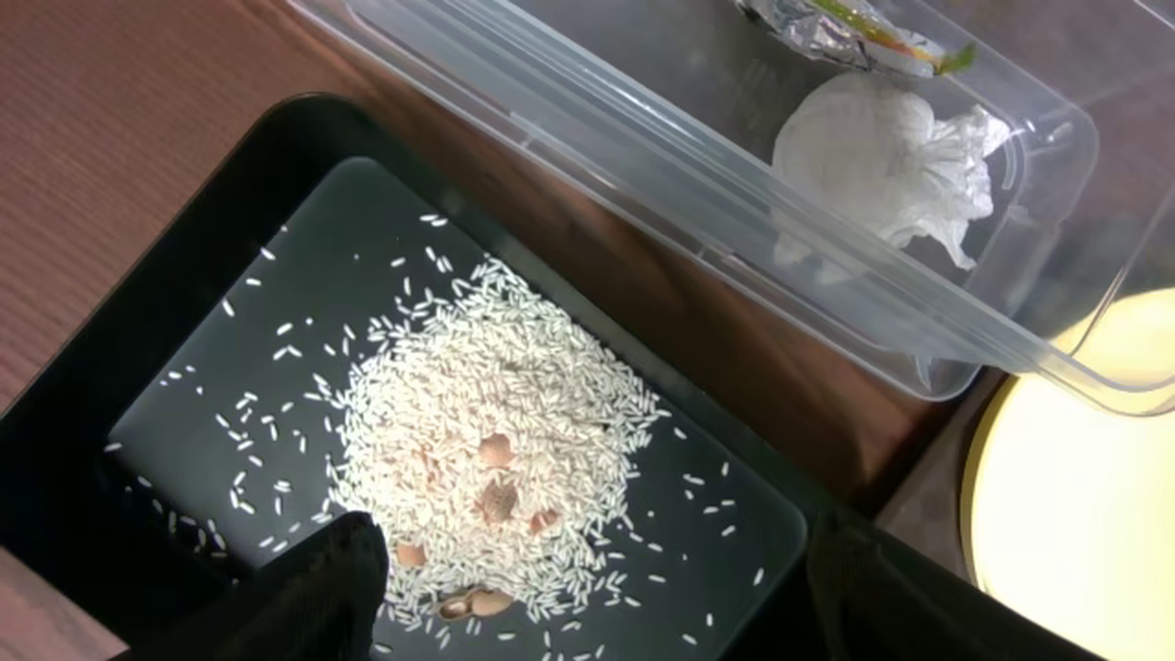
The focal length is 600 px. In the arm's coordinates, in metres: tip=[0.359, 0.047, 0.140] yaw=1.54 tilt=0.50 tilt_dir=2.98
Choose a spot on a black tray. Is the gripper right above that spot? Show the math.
Black tray: at (303, 182)
Where the gripper would land: (562, 430)
Offset right in the image ~ -0.104 m
Offset up in the image ~ 0.097 m
Image right, in the arm's axes = (cos(yaw), sin(yaw)) = (cos(1.54), sin(1.54)) = (0.031, 1.000)
Image up, in the arm's axes = (-sin(yaw), cos(yaw)) = (-1.000, 0.031)
Move = offset right * image right + offset up * image up = -0.104 * (0.031, 1.000) + 0.097 * (-1.000, 0.031) = (-0.100, -0.101) m
Goal = tip + move = (0.359, 0.047) + (-0.100, -0.101) = (0.259, -0.054) m
Distance to move = sqrt((-0.100)**2 + (-0.101)**2) = 0.142 m
Lined up (within 0.02 m)? 0.142 >= 0.02, so no
